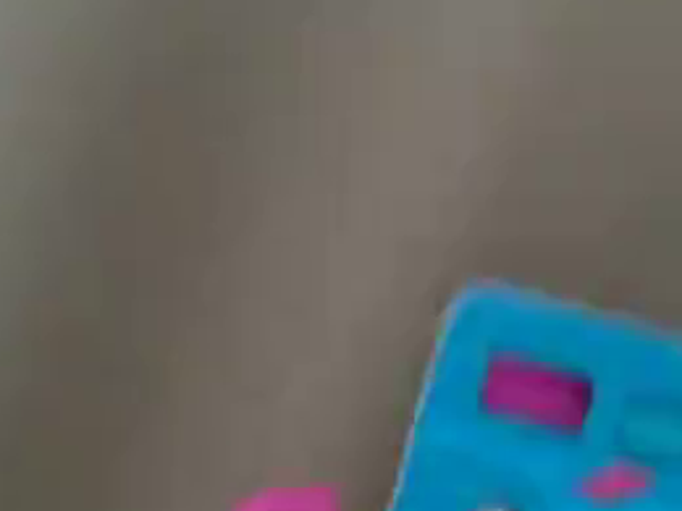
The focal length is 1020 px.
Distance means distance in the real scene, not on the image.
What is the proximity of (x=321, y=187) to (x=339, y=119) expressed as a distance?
0.63 inches

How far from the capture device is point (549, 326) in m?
0.23

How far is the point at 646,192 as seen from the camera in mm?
229

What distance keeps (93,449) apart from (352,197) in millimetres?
88

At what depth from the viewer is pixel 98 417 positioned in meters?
0.24

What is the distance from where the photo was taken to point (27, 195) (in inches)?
9.56

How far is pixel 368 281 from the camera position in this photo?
0.24m

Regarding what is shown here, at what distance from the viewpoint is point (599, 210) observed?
230 mm

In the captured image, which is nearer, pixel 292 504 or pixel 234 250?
pixel 292 504

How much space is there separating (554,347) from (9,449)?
13.3cm

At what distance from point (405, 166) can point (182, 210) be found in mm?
53

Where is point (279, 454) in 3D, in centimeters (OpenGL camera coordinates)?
(-1.5, -4.8, -24.1)

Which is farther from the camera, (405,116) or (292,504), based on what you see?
(405,116)

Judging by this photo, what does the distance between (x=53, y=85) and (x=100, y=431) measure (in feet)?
0.27

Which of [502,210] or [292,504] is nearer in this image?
[292,504]

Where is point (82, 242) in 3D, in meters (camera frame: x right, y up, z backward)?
(-0.061, 0.003, -0.242)

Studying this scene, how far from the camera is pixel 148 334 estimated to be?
24.2cm

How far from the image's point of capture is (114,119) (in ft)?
0.79

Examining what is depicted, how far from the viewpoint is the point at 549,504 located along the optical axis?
0.23 metres

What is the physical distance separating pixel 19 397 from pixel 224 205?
0.07 metres

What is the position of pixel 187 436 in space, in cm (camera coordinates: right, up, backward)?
(-3.7, -4.4, -24.2)
